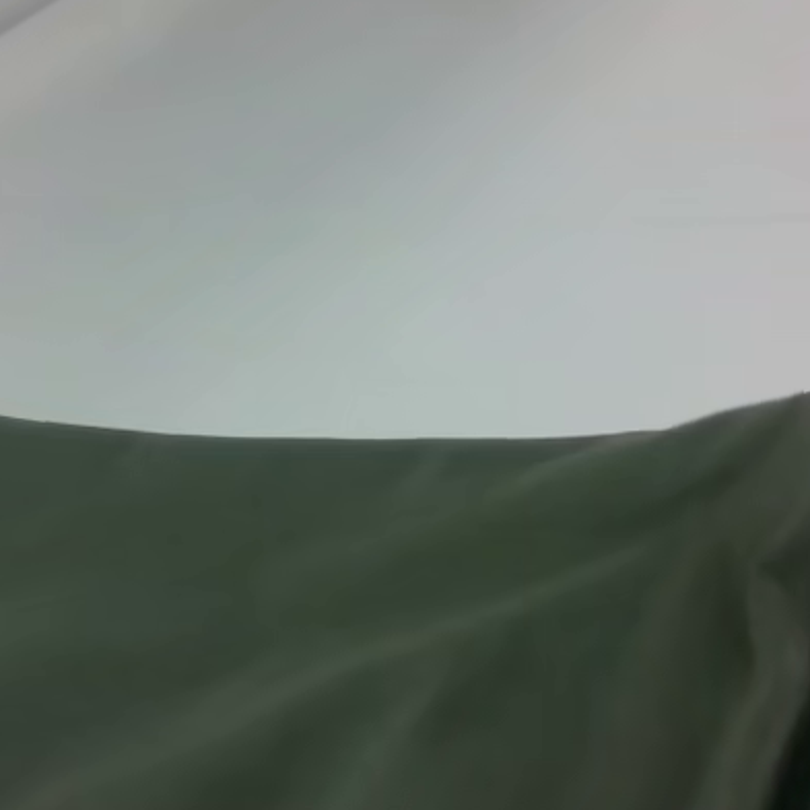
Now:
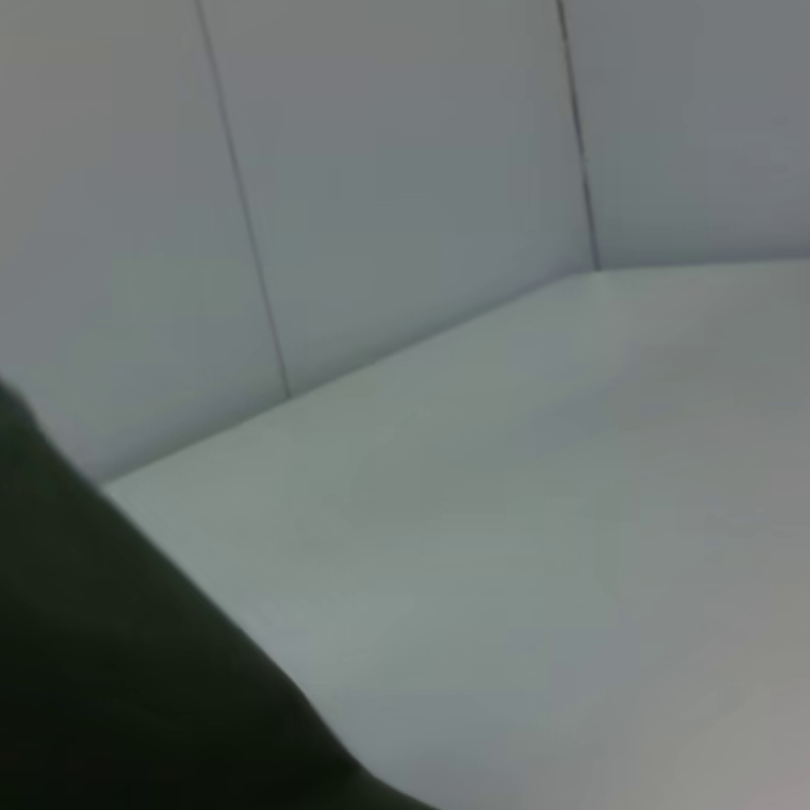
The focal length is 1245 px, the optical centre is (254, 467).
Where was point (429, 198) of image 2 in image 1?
out of view
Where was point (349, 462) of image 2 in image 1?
out of view
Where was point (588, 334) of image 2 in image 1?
[94, 34]
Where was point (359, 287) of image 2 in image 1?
out of view
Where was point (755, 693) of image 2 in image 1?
[179, 282]
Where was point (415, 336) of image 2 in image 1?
out of view
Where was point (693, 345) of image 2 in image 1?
[178, 30]
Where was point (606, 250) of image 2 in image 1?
out of view
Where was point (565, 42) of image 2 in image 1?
out of view
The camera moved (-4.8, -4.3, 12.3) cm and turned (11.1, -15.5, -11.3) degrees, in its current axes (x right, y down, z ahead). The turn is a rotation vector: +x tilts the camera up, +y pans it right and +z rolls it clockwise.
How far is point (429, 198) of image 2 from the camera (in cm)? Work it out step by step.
Same point in image 1: out of view, so can't triangulate
Estimated depth ~ 108.4 cm
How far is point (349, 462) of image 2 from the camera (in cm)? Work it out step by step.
Same point in image 1: out of view, so can't triangulate
Estimated depth ~ 80.5 cm
